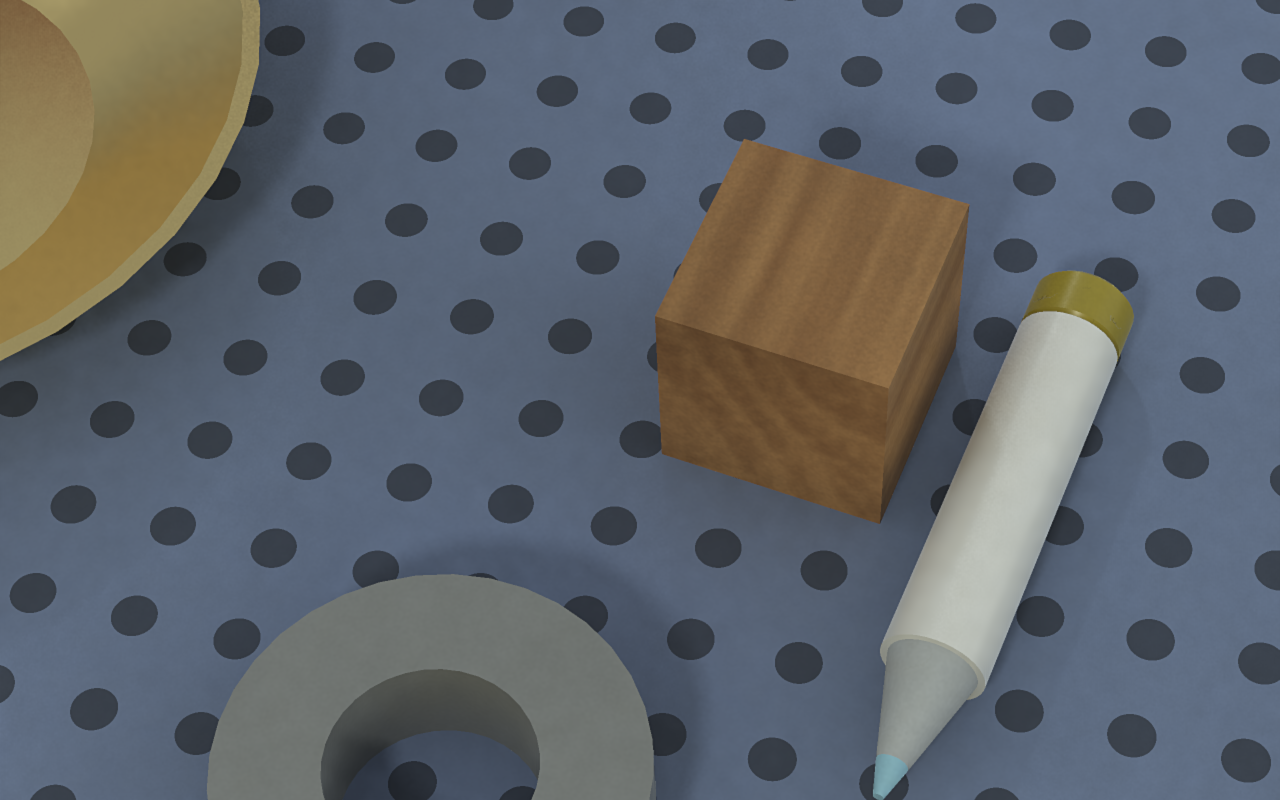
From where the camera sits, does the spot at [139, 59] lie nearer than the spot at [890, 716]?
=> nope
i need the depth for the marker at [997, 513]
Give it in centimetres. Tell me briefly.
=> 43.7 cm from the camera.
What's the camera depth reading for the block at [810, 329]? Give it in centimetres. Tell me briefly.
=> 43.2 cm from the camera.
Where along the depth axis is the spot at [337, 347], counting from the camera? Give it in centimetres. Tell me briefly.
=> 48.1 cm.
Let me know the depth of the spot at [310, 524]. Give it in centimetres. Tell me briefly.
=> Roughly 46.0 cm.
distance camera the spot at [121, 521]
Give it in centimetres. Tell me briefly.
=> It's roughly 46.2 cm from the lens.
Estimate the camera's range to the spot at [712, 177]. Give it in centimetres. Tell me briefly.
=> Approximately 49.9 cm.
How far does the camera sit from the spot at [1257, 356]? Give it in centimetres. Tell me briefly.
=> 47.3 cm from the camera.
